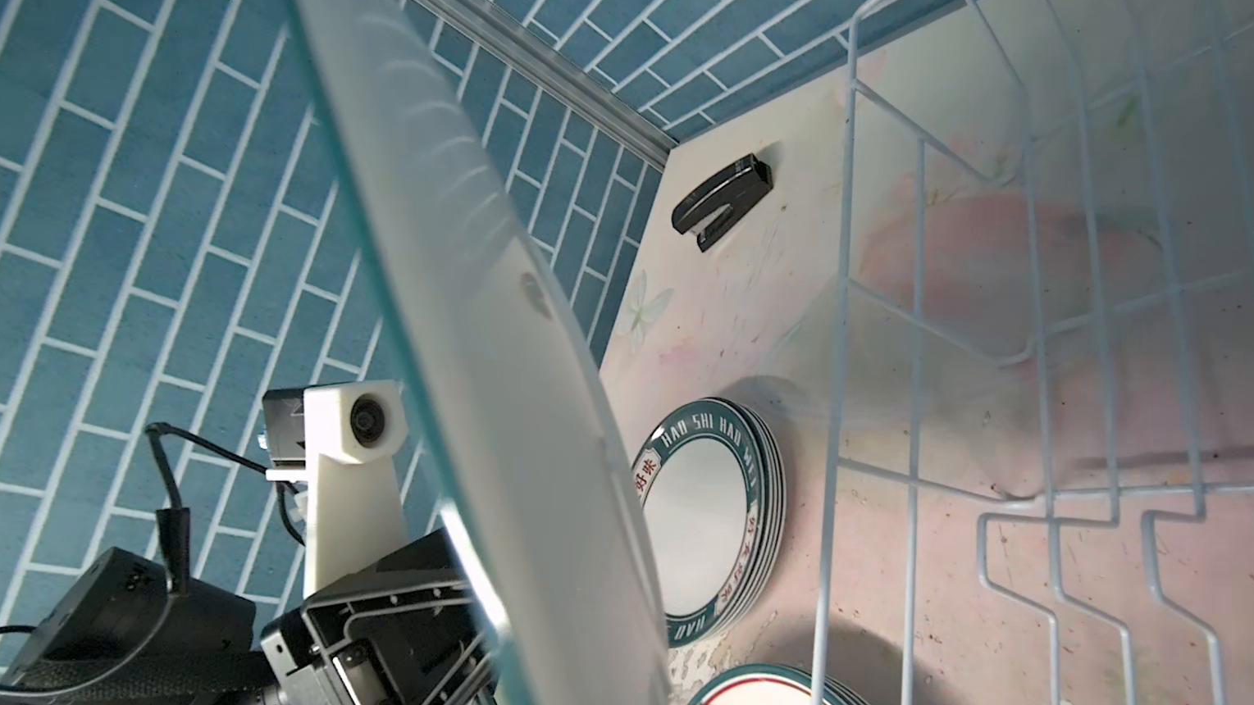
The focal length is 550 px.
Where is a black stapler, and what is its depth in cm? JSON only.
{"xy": [728, 194], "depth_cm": 53.9}
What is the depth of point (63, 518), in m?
0.515
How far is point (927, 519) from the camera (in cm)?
31.8
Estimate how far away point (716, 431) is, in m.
0.440
